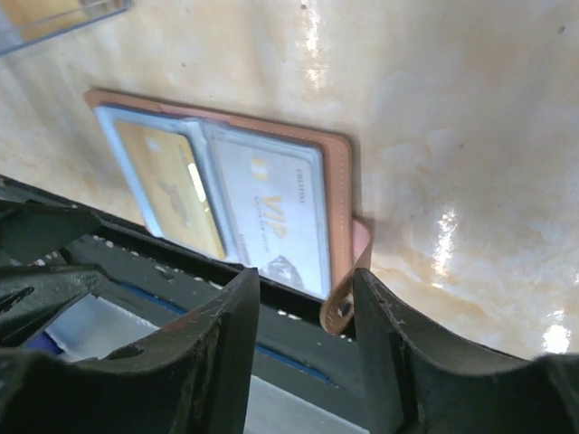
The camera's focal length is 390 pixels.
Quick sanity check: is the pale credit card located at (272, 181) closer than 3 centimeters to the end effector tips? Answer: No.
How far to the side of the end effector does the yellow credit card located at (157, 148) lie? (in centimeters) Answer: Left by 7.9 centimeters.
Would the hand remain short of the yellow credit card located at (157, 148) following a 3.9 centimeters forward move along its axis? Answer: Yes.
